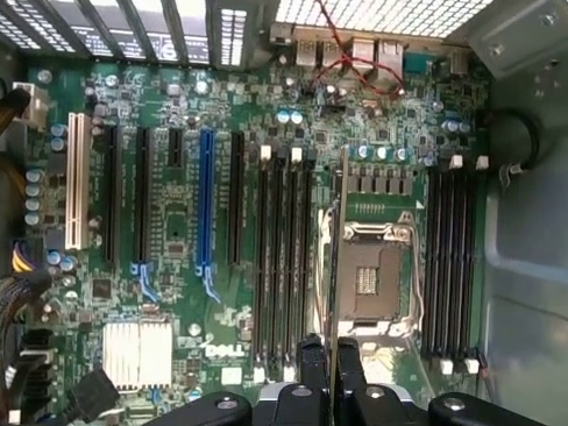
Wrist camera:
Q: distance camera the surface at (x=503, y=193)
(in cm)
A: About 32.7 cm
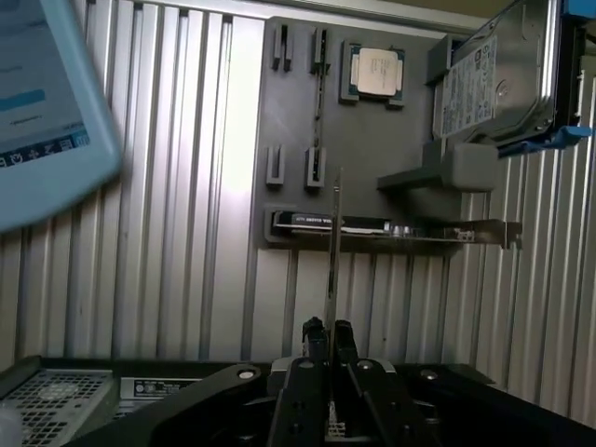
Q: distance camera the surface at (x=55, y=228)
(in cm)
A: About 32.3 cm
